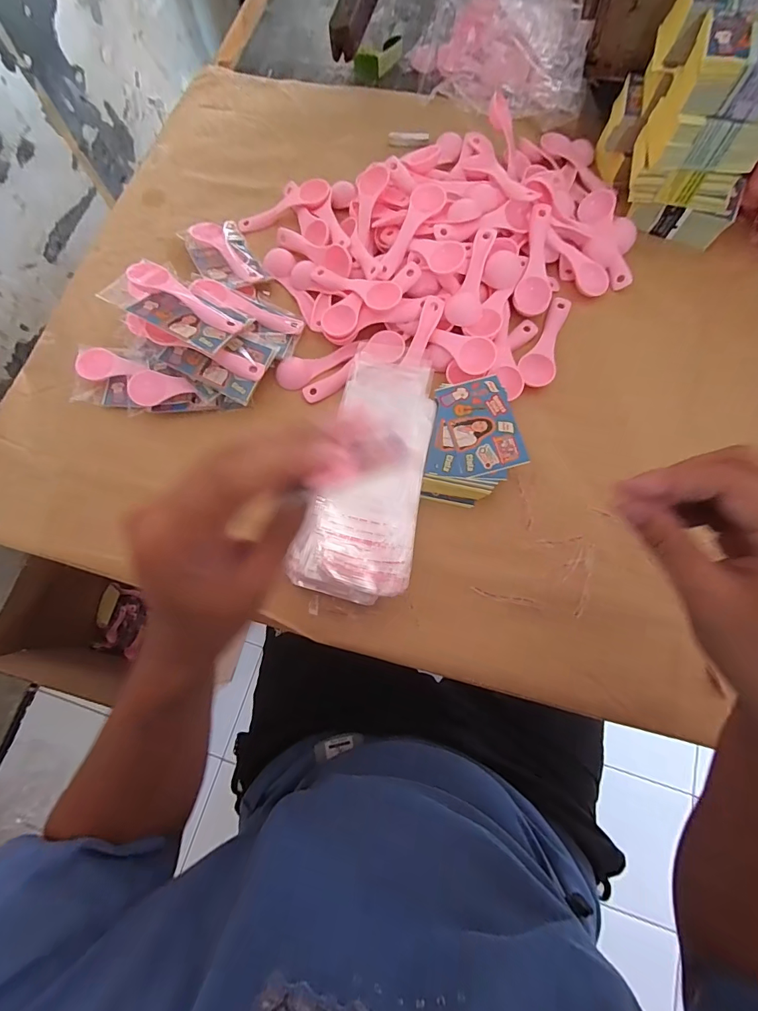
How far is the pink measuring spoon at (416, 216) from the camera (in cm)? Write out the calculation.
Opposite edges: (442, 187), (376, 278)
True size across the line of sight ≈ 11.4 cm
Size in pixels = √((442 − 376)² + (278 − 187)²) = 112 px
Focal length ≈ 410 px
Distance from the camera = focal length × true size / size in pixels = 410 × 11.4 / 112 = 41.7 cm
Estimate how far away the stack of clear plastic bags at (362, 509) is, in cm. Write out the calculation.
Opposite edges: (399, 363), (340, 598)
True size across the line of sight ≈ 22.0 cm
Size in pixels = √((399 − 340)² + (598 − 363)²) = 242 px
Distance from the camera = focal length × true size / size in pixels = 410 × 22.0 / 242 = 37.3 cm
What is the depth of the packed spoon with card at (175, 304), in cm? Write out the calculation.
Opposite edges: (122, 275), (233, 337)
True size across the line of sight ≈ 12.0 cm
Size in pixels = √((233 − 122)² + (337 − 275)²) = 127 px
Distance from the camera = focal length × true size / size in pixels = 410 × 12.0 / 127 = 38.7 cm
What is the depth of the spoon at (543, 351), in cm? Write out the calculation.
Opposite edges: (555, 296), (534, 388)
True size across the line of sight ≈ 9.5 cm
Size in pixels = √((555 − 534)² + (388 − 296)²) = 94 px
Distance from the camera = focal length × true size / size in pixels = 410 × 9.5 / 94 = 41.4 cm
